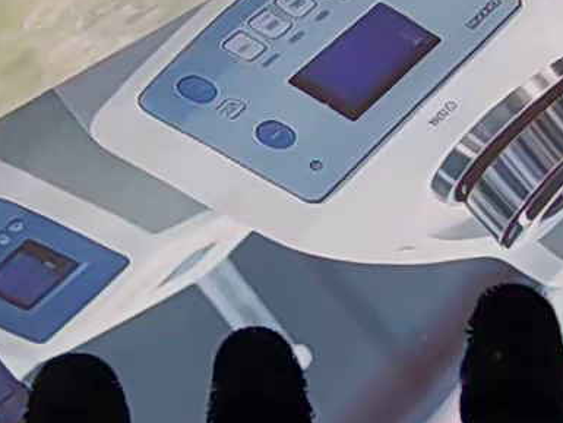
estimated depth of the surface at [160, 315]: 56.7 cm
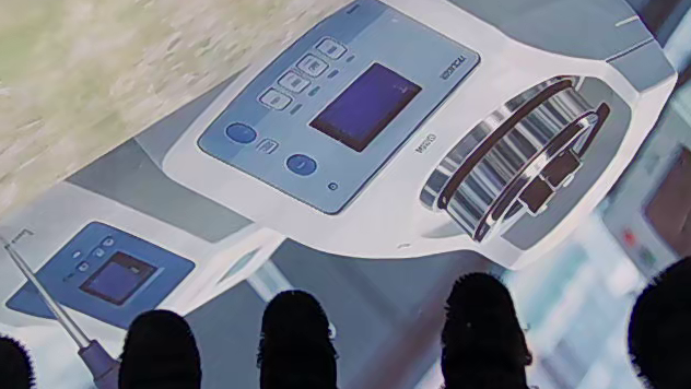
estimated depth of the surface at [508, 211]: 71.0 cm
